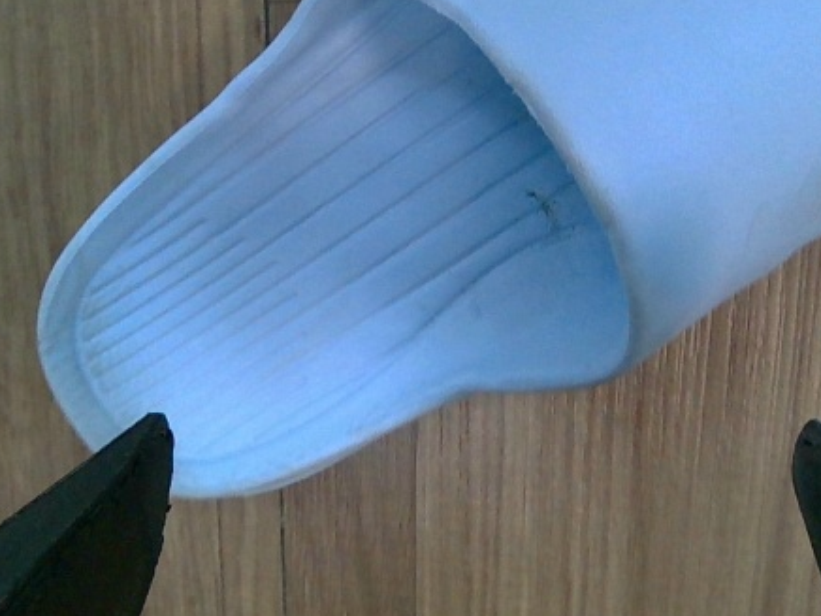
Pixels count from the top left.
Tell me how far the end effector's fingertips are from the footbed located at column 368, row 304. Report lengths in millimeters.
72mm

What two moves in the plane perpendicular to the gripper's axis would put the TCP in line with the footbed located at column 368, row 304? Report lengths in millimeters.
left 20mm, then down 20mm

